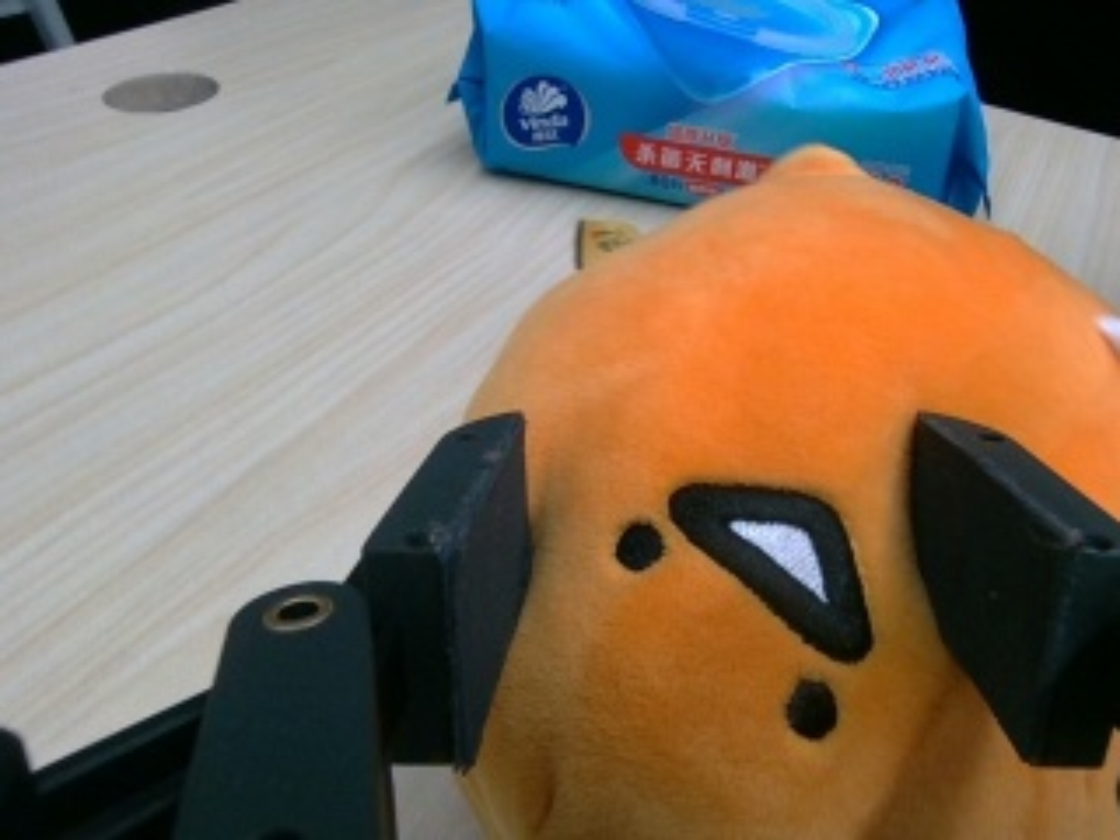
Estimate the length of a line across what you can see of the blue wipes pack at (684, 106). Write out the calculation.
Actual size ≈ 19.4 cm
Edges: (463, 106), (978, 106)
Size in the image = 978 − 463 = 515 px
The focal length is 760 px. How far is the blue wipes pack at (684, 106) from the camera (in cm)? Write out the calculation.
Depth = focal length × actual size / size in the image = 760 × 19.4 / 515 = 28.6 cm
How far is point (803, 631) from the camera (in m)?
0.08
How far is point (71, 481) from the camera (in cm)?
19.3
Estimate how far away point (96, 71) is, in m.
0.37
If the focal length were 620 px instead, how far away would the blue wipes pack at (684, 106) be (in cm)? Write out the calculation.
Depth = focal length × actual size / size in the image = 620 × 19.4 / 515 = 23.4 cm
